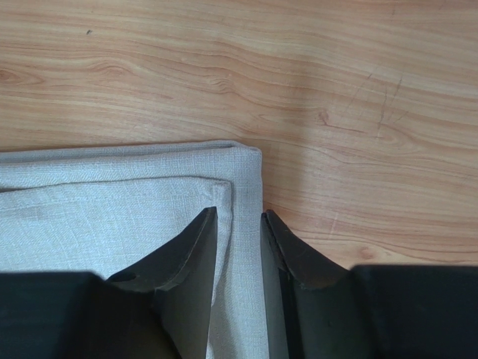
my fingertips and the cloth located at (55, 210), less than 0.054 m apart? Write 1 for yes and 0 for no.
0

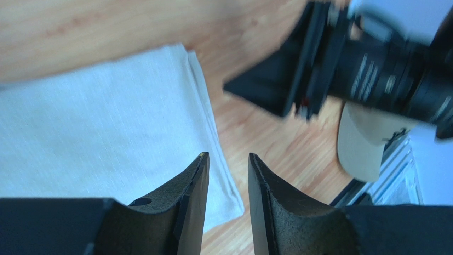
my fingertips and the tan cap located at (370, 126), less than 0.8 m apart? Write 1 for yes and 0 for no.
1

